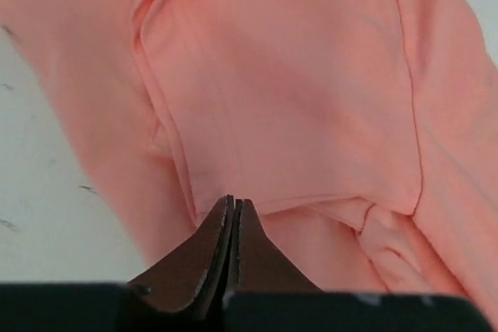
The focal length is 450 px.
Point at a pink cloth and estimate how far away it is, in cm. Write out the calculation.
Position in the image: (266, 40)
Edge pixels: (133, 237), (470, 9)
Apparent size = sqrt((470 - 133)^2 + (237 - 9)^2) = 407 px
True size ≈ 19.9 cm
Distance = focal length * true size / apparent size = 450 * 19.9 / 407 = 22.0 cm
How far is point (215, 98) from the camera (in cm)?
19.9
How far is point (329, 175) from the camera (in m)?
0.197
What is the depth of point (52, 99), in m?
0.193
